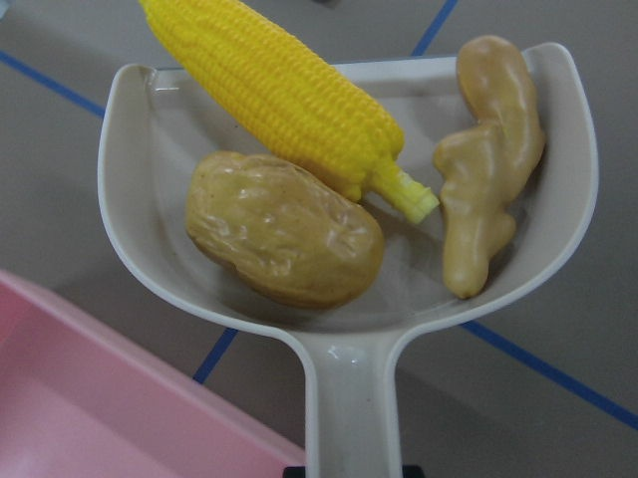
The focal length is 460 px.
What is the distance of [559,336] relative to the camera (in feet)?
1.193

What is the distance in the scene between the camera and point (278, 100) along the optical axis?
0.712 ft

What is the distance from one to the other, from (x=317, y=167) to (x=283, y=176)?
2.6cm

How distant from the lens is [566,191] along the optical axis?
0.205 meters

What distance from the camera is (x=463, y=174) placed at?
21.4 cm

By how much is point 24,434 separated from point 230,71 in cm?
33.6

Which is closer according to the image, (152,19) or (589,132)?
(589,132)

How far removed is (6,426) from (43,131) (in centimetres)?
26.5

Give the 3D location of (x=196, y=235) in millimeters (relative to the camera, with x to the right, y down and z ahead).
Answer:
(-53, -3, 201)

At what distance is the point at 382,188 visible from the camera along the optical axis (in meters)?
0.216

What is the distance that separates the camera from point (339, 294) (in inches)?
7.77

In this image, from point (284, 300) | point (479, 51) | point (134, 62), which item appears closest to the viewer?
point (284, 300)

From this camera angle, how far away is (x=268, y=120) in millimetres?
221

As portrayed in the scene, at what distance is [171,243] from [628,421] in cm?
34.9

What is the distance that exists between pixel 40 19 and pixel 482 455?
23.29 inches

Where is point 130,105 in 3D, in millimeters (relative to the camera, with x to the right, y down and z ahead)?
(-97, -70, 237)

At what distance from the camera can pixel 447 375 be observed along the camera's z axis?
0.360 metres

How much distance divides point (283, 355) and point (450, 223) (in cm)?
20.9

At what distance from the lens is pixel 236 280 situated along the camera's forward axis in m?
0.216

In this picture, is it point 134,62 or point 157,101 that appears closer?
point 157,101

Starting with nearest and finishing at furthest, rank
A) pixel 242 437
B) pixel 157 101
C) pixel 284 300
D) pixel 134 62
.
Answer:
pixel 284 300 < pixel 157 101 < pixel 242 437 < pixel 134 62

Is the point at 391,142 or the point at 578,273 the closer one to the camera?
the point at 391,142

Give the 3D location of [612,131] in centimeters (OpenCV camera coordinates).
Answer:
(26.2, -9.8, 41.4)
